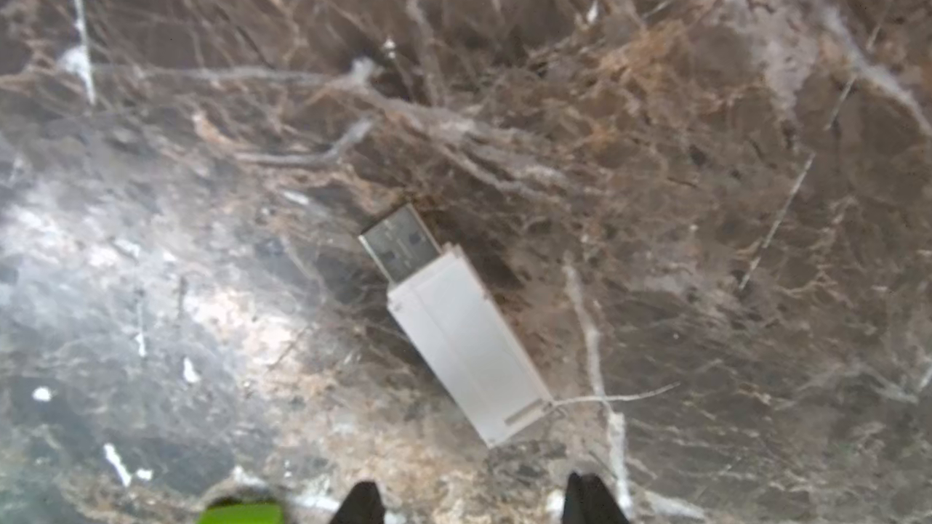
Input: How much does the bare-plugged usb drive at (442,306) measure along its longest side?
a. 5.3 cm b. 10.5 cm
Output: a
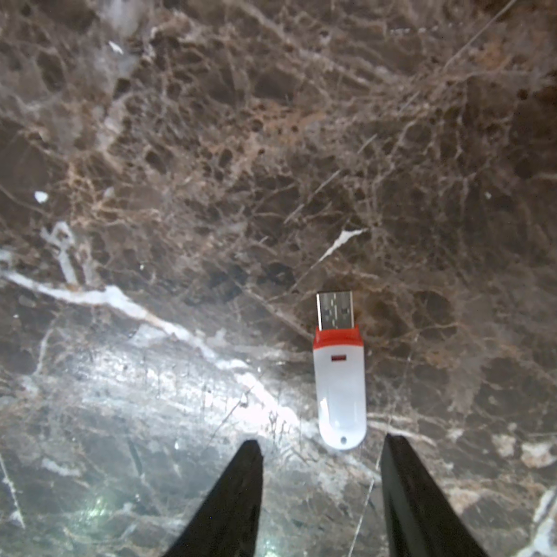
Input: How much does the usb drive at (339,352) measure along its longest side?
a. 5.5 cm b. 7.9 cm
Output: a
